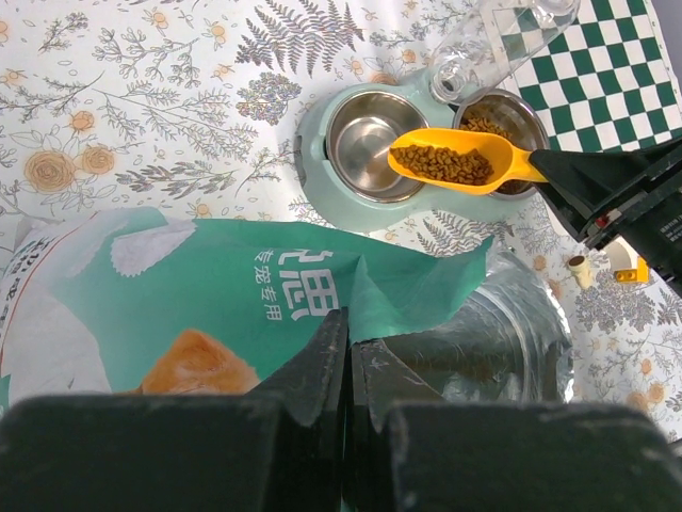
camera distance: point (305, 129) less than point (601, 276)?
yep
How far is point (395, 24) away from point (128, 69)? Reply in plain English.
0.312 m or so.
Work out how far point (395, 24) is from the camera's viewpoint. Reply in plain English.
0.559 m.
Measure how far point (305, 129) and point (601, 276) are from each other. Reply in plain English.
About 0.441 m, straight-line.
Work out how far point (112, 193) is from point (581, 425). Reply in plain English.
0.472 m or so.
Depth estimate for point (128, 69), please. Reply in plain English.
I'd say 0.456 m.
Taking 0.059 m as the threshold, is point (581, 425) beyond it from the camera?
nope
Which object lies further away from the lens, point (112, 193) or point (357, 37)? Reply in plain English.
That's point (357, 37).
